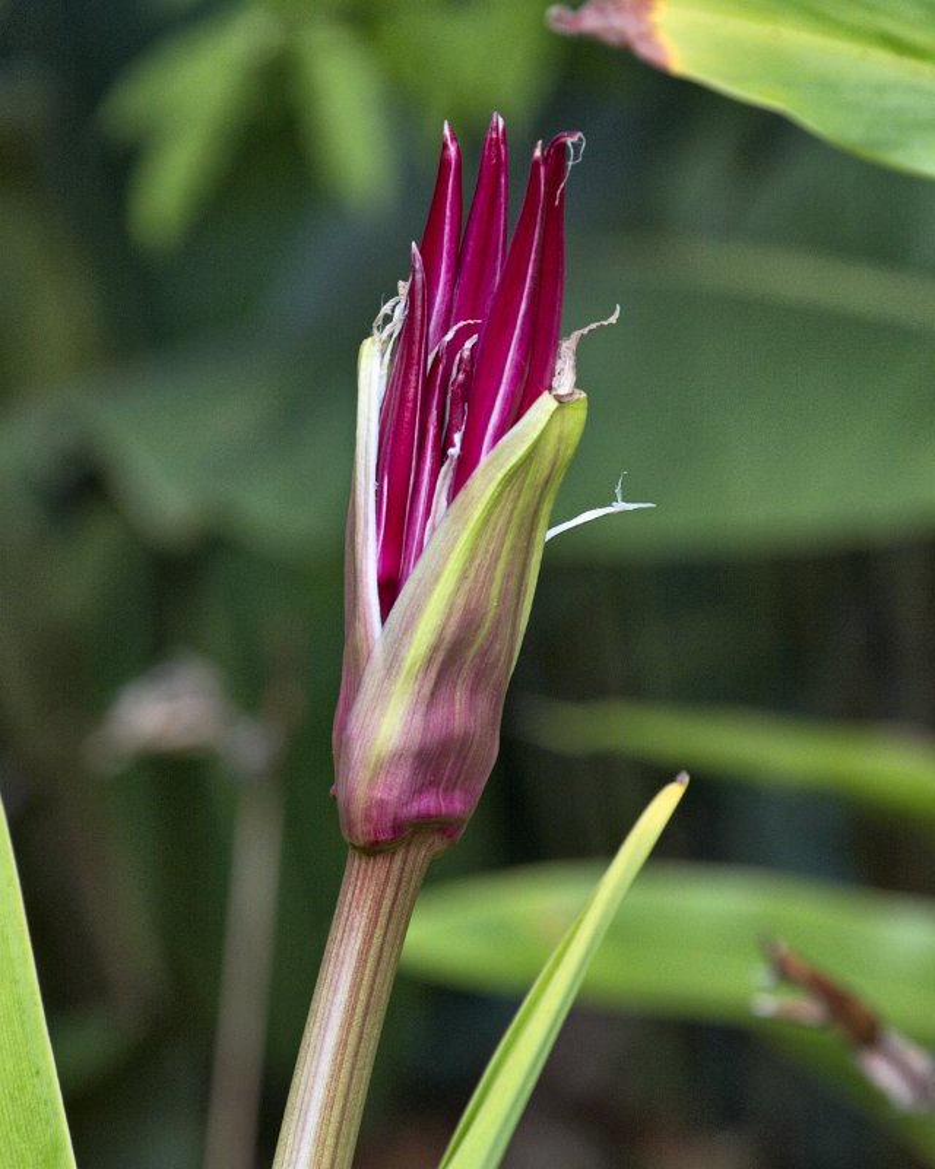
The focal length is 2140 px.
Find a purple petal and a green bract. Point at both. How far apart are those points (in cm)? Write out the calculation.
Purple petal: at (401, 437), depth ≈ 59.1 cm
Green bract: at (440, 629), depth ≈ 56.4 cm
Offset in the image plane ≈ 5.3 cm
Depth offset = 59.1 - 56.4 = 2.7 cm
Distance = √(offset in the image plane² + depth offset²) = √(5.3² + 2.7²) = 5.9 cm
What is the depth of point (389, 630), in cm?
57.0
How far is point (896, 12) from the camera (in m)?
0.756
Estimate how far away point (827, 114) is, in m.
0.763
